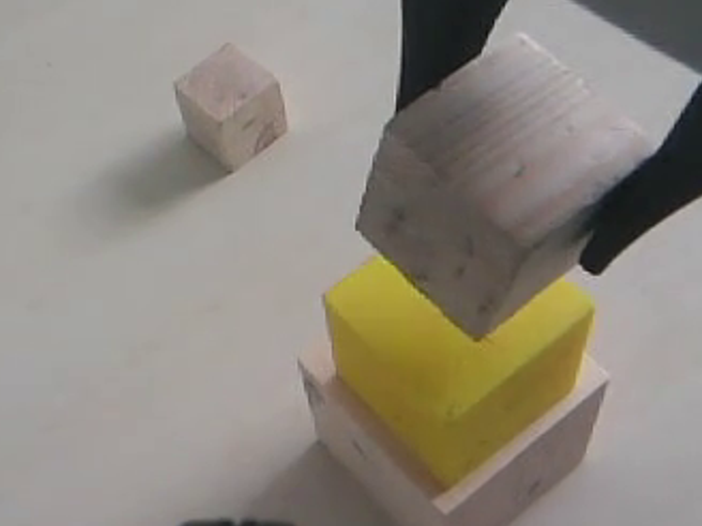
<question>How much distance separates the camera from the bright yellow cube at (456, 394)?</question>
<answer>31.3 cm</answer>
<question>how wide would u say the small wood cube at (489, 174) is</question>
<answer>6.3 cm</answer>
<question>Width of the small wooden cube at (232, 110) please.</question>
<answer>5.2 cm</answer>
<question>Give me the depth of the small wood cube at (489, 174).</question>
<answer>24.1 cm</answer>
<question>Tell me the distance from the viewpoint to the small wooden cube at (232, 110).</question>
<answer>51.2 cm</answer>
